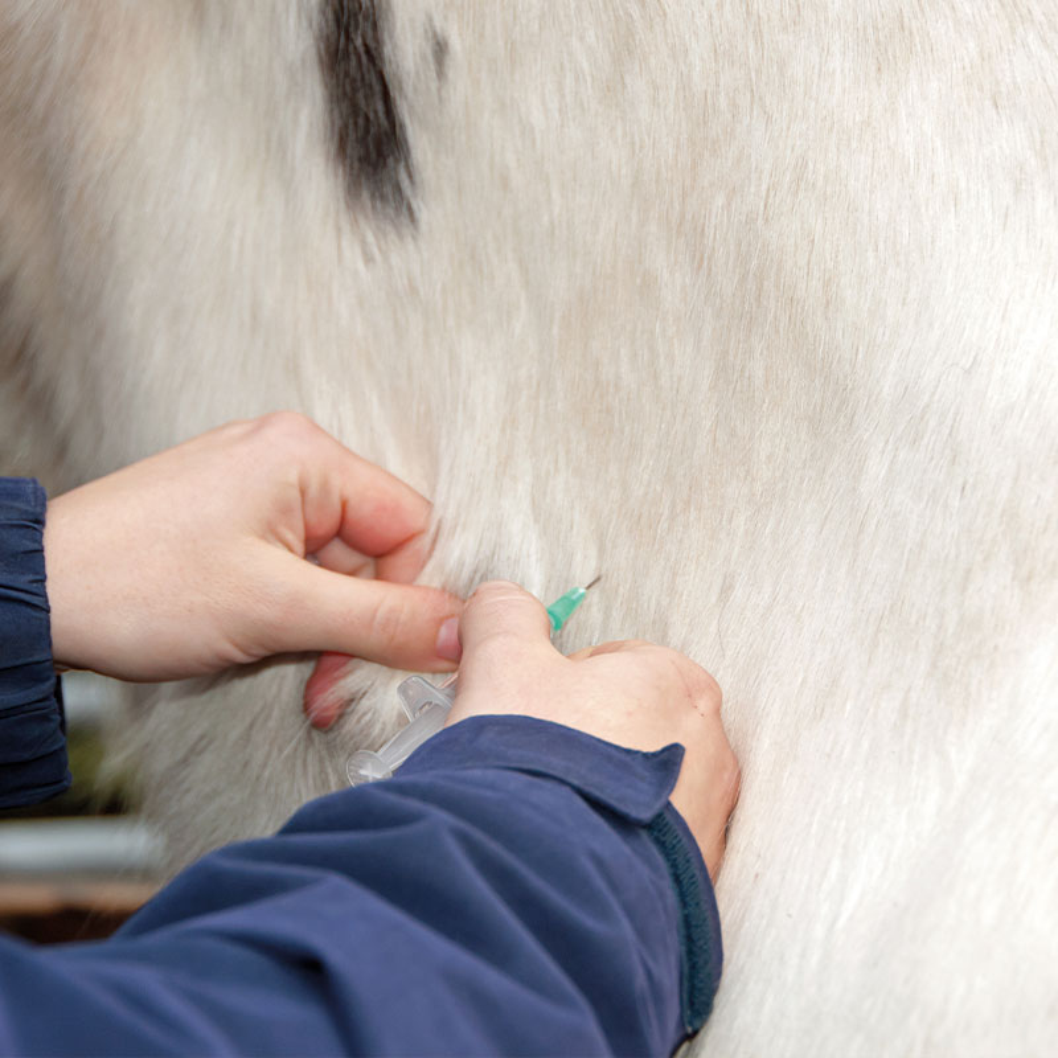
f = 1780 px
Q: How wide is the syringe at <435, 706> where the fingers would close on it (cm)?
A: 2.1 cm
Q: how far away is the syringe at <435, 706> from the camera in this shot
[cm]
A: 64.0 cm
